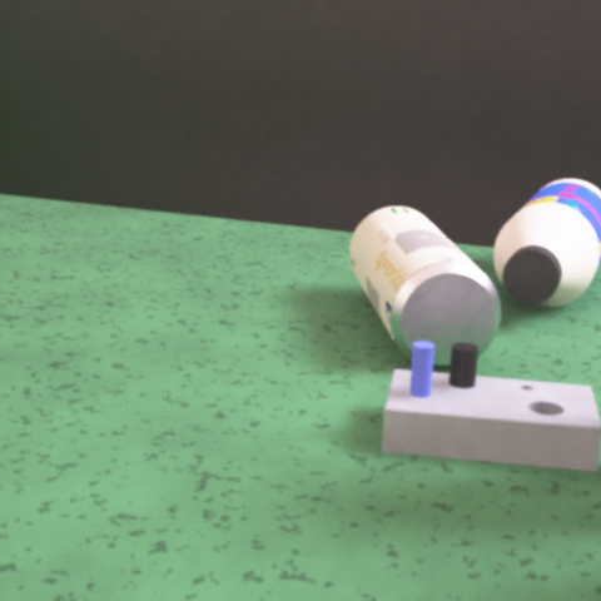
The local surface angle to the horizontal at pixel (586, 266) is 89 deg.
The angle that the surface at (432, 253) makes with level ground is 9 deg.
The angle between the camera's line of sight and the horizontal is 17 deg.
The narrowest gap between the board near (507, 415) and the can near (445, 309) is 1.7 inches.
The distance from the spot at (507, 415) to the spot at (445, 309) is 3.7 inches.
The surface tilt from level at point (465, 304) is 90 deg.
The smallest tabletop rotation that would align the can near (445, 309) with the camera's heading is 7 deg.
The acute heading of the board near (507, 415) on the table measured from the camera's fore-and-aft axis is 81 deg.
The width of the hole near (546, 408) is 0.5 inches.
